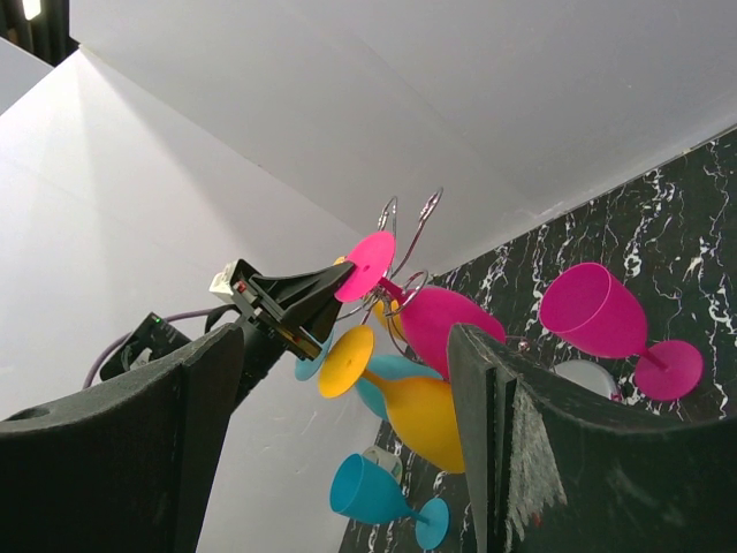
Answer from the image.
Question: Does point (174, 520) or point (272, 195) sit farther from the camera?
Answer: point (272, 195)

Question: Does point (410, 296) or point (44, 384) sit farther from the camera?
Answer: point (44, 384)

Question: Does point (578, 324) or point (412, 477) sit farther from the camera?
Answer: point (412, 477)

Question: Quick one: depth of point (711, 289)? Round it. Write numbers in words.
Answer: fifty-two centimetres

Question: Estimate how far point (410, 296) lies from point (272, 195) in the physical scene. Round it. Write numbers in words.
Answer: seventy-three centimetres

